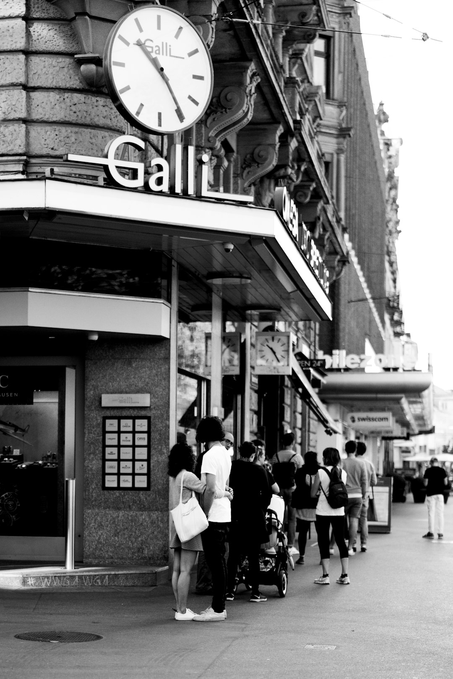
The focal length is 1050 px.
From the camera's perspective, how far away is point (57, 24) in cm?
1301

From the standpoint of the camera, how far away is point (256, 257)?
1315cm

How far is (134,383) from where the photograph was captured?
13227 mm

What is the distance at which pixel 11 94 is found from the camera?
12883 mm

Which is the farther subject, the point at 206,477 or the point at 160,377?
the point at 160,377

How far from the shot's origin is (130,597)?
11.2 meters

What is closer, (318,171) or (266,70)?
(266,70)

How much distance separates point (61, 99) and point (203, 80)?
5.72ft

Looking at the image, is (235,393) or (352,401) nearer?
(235,393)

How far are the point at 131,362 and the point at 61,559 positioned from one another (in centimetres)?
258

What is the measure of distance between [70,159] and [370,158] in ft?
155

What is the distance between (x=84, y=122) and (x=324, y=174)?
1560 centimetres

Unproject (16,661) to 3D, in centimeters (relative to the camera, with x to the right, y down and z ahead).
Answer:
(-152, 234, 764)

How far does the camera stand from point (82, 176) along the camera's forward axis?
503 inches

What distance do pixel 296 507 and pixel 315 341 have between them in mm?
19698

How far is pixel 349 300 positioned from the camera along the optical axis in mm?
43844

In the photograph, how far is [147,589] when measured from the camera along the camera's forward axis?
11.9m

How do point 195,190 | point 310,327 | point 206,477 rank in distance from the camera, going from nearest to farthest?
point 206,477 → point 195,190 → point 310,327

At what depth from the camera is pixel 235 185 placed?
20.0 meters

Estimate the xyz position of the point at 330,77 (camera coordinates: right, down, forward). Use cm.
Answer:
(342, -864, 3469)

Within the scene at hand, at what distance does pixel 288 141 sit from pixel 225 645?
14203mm

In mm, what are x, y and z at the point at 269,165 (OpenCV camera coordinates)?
(817, -3274, 19797)

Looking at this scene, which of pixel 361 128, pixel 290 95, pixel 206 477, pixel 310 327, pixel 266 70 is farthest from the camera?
pixel 361 128
